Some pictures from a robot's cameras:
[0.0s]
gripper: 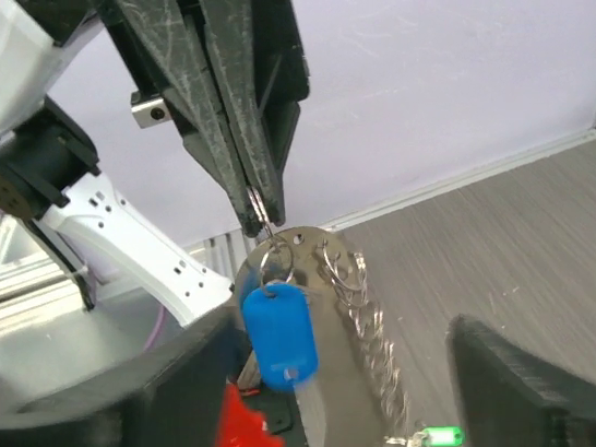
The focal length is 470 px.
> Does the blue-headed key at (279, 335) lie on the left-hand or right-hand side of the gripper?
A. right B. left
B
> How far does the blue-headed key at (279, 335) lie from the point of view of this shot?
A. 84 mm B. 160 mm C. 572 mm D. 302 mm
B
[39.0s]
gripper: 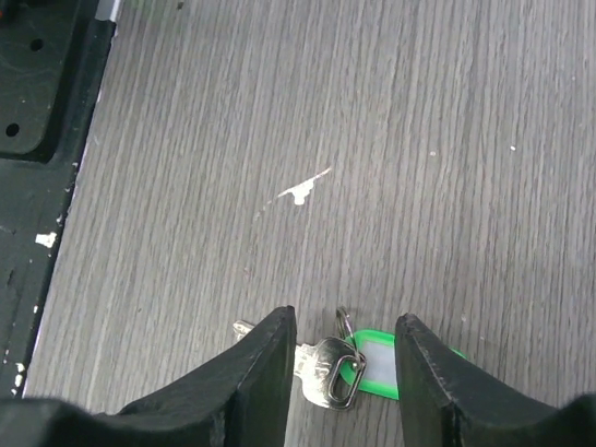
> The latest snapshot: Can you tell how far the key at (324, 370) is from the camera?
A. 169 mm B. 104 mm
A
